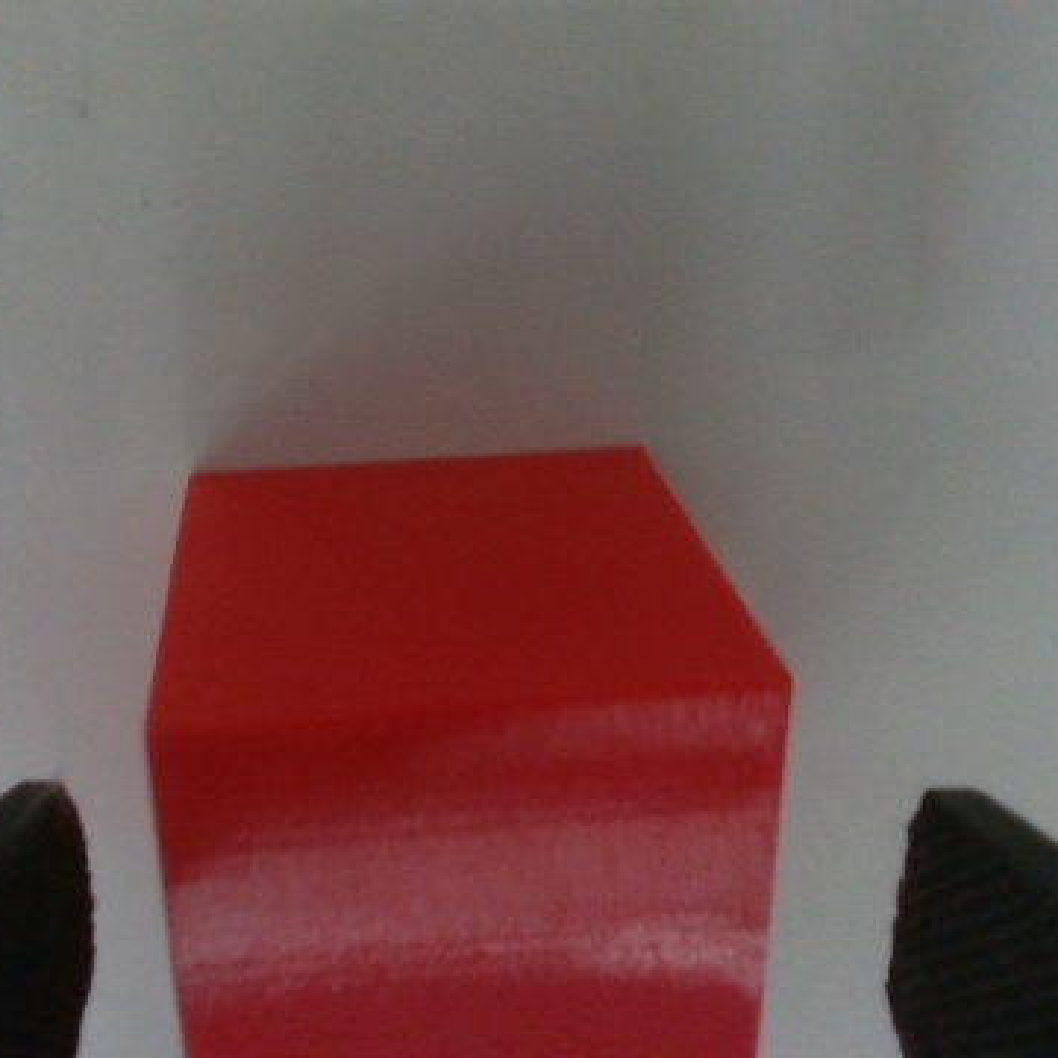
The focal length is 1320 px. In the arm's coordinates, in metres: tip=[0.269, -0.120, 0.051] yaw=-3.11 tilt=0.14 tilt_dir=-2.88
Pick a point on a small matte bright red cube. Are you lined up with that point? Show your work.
Small matte bright red cube: pixel (462, 750)
Going straight down, the gripper lands at: (489, 893)
Offset right in the image ≈ -0.004 m
Offset up in the image ≈ 0.021 m
Image right, in the arm's axes = (cos(yaw), sin(yaw)) = (cos(-3.11), sin(-3.11)) = (-1.000, -0.032)
Image up, in the arm's axes = (-sin(yaw), cos(yaw)) = (0.032, -1.000)
Move = offset right · image right + offset up · image up = -0.004 · (-1.000, -0.032) + 0.021 · (0.032, -1.000) = (0.005, -0.021) m
New position = tip + move = (0.269, -0.120) + (0.005, -0.021) = (0.274, -0.141) m
Distance to move = √(0.005² + (-0.021)²) = 0.022 m
Lined up (within 0.02 m)? 0.022 ≥ 0.02, so no
